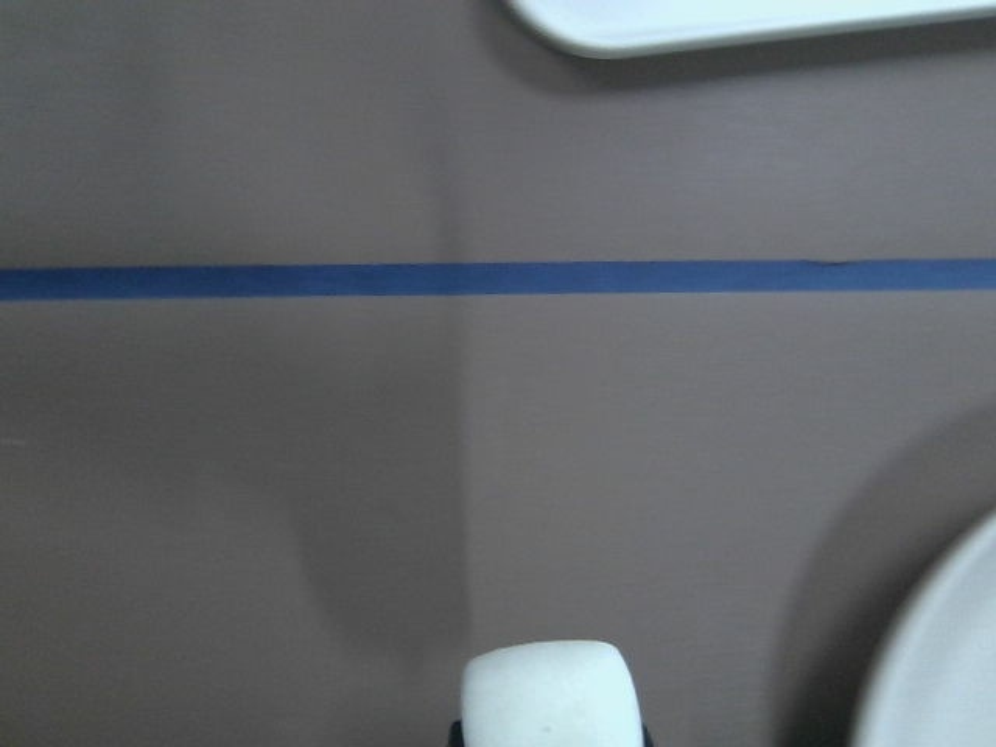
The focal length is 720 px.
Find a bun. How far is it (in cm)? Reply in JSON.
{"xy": [553, 693], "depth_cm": 13.4}
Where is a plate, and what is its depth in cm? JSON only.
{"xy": [951, 660], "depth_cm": 21.9}
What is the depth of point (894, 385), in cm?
23.1
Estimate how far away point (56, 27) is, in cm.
21.9
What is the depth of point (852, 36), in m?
0.229
